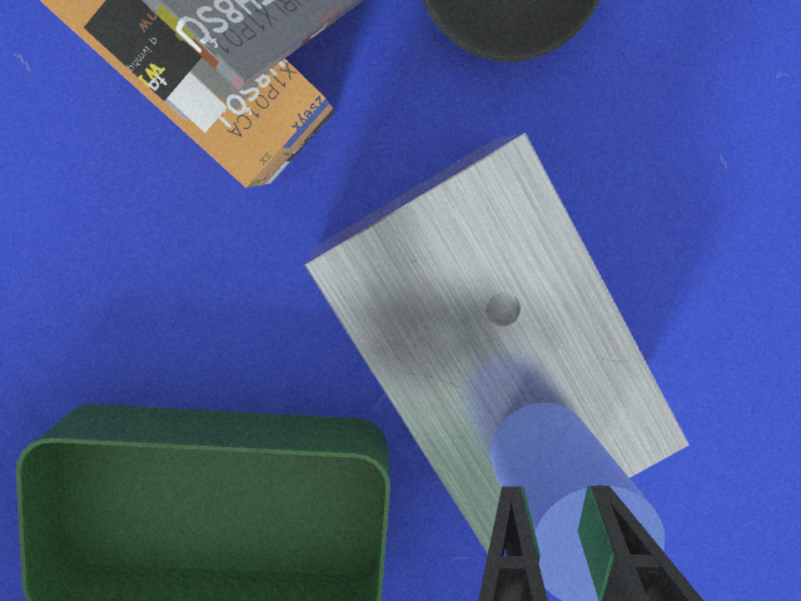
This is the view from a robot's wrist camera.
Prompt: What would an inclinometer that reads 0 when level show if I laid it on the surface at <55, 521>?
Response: 90°

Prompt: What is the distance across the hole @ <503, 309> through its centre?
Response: 11 mm

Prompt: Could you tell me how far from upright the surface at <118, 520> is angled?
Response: 90°

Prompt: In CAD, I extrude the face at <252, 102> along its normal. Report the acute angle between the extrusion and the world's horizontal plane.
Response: 90°

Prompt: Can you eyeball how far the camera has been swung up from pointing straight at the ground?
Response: 12°

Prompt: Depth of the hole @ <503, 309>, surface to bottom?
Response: 4 mm

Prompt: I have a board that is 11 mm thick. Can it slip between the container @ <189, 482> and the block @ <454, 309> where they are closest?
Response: yes

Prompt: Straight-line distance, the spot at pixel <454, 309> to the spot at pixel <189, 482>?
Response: 136 mm

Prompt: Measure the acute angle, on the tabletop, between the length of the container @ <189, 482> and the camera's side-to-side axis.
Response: 4°

